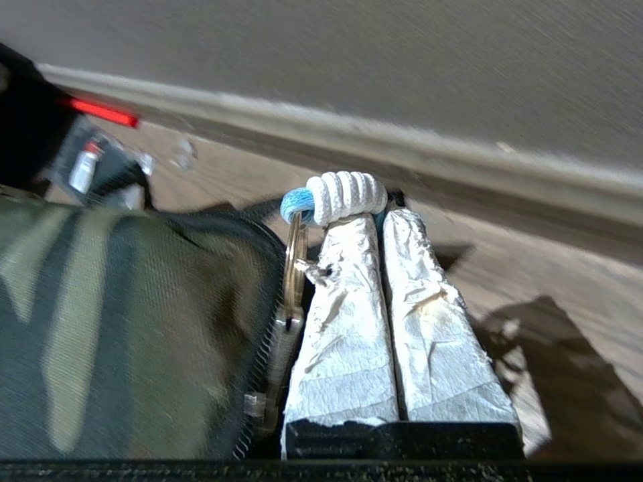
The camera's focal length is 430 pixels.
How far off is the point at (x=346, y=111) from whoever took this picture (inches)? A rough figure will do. 9
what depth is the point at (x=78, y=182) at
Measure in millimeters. 541
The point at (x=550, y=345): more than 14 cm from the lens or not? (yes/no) yes
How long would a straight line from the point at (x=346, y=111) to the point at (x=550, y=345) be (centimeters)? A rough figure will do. 17
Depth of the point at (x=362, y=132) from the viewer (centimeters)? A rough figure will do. 24
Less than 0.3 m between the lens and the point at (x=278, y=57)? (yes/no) yes
